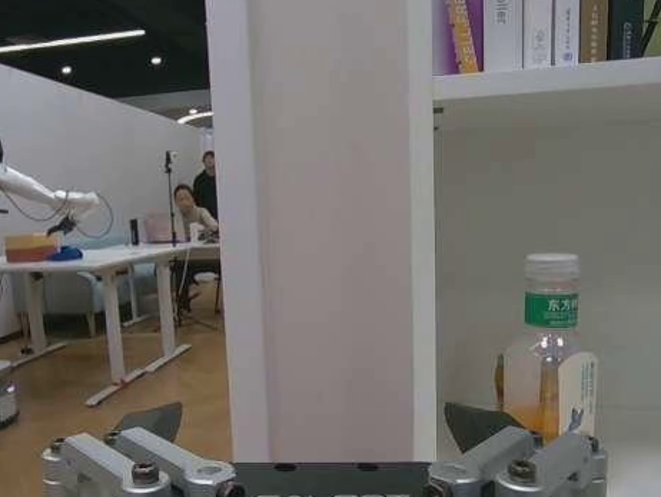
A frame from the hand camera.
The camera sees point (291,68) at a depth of 70.3cm.
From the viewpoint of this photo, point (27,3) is 664.2cm away.
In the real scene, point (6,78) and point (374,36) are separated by 494.2cm, point to point.
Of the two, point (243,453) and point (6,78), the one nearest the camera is point (243,453).
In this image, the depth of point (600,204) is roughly 64.9cm.
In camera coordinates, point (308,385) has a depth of 73.9cm.
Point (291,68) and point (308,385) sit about 40.6cm from each other.
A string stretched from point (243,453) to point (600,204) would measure 54.4cm.
